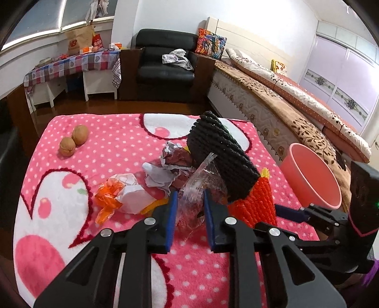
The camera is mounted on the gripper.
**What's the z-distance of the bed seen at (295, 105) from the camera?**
The bed seen at (295, 105) sits about 750mm away.

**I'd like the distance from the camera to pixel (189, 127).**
308mm, roughly.

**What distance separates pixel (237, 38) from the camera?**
1443mm.

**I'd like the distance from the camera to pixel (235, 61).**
About 1280mm from the camera.

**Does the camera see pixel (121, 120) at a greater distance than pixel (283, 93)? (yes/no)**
no

